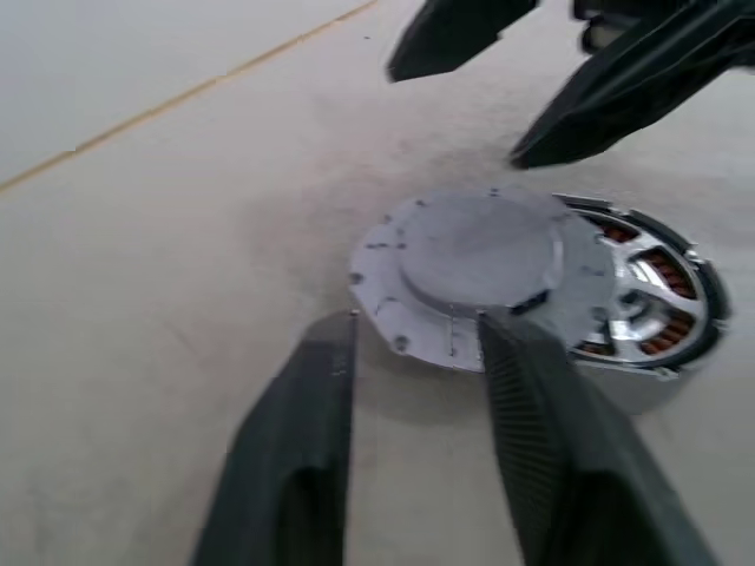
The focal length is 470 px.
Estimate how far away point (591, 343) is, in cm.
14.3
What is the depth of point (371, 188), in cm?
24.5
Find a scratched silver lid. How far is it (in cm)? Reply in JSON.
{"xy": [452, 256], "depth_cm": 16.1}
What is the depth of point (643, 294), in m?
0.158
